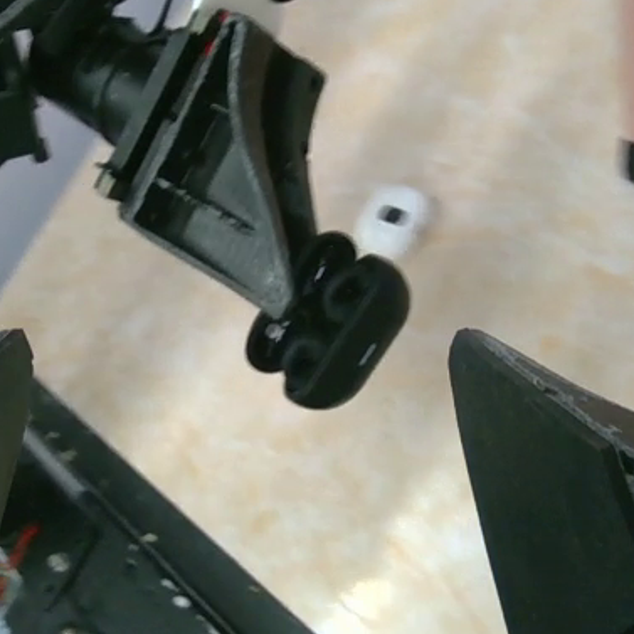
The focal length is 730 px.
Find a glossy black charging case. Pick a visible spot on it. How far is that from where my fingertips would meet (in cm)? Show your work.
Where the fingertips would meet: at (240, 343), depth ≈ 14.9 cm
Glossy black charging case: at (335, 332), depth ≈ 27.8 cm
Forward = object depth − fingertip depth = 27.8 − 14.9 = 12.9 cm
Right of the fingertips ≈ 3.3 cm
Down from the fingertips ≈ 1.4 cm
Distance = √(forward² + right² + down²) = √(12.9² + 3.3² + 1.4²) = 13.4 cm
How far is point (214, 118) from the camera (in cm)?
30.8
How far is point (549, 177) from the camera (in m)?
0.47
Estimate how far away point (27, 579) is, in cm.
56.5
